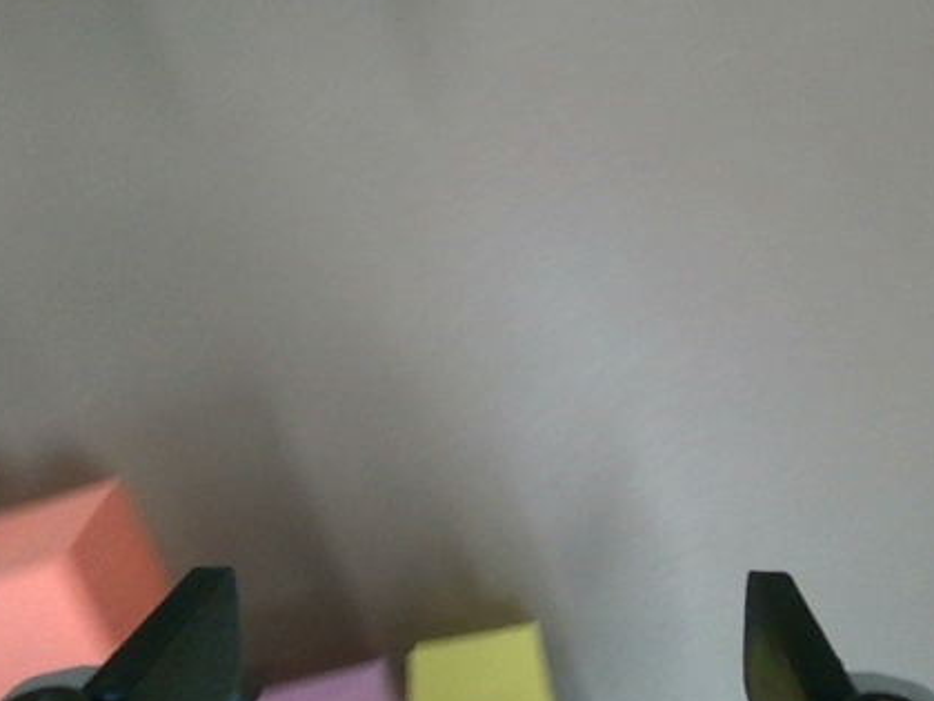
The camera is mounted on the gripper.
* **the orange block near column 45, row 586 camera depth (cm):** 30.8
